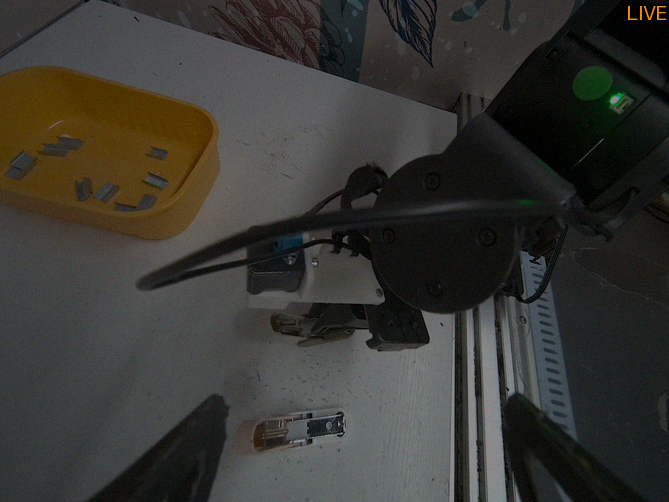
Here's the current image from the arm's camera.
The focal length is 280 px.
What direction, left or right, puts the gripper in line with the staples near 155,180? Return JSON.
{"result": "left"}
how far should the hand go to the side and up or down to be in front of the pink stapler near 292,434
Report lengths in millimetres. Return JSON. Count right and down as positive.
{"right_mm": -61, "down_mm": 166}
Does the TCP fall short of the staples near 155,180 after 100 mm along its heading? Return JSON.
{"result": true}
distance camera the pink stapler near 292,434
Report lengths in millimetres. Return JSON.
{"result_mm": 251}
